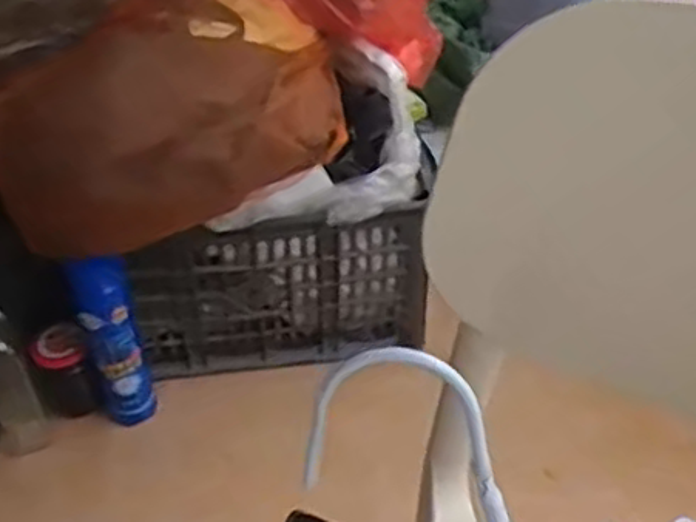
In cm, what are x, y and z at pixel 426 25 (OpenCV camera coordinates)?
(8.6, -25.7, 99.4)

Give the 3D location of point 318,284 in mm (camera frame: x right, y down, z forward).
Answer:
(-35, 28, 1061)

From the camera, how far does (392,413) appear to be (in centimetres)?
109.8

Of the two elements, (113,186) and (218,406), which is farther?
(218,406)

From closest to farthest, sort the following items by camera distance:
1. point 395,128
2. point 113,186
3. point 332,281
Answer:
1. point 113,186
2. point 395,128
3. point 332,281

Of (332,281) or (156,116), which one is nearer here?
(156,116)

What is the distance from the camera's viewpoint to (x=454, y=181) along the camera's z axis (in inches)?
17.10

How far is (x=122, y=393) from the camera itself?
1.038 meters

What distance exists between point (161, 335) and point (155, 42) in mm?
376

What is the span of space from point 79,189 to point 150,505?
0.397m

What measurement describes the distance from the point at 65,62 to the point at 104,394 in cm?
40.1

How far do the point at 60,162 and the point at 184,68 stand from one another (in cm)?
14.5

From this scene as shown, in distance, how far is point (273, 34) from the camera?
2.955ft

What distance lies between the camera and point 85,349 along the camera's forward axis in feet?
3.367

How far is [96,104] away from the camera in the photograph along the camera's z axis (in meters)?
0.795

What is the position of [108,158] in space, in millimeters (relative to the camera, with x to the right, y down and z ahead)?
(-213, -91, 797)

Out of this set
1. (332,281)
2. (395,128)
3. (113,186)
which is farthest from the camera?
(332,281)

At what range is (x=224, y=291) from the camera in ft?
3.399

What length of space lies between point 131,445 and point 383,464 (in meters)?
0.301

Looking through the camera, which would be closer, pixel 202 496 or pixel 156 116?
pixel 156 116

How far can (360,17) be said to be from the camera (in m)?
0.934

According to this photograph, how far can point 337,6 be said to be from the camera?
921 mm

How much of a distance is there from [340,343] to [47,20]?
524 millimetres
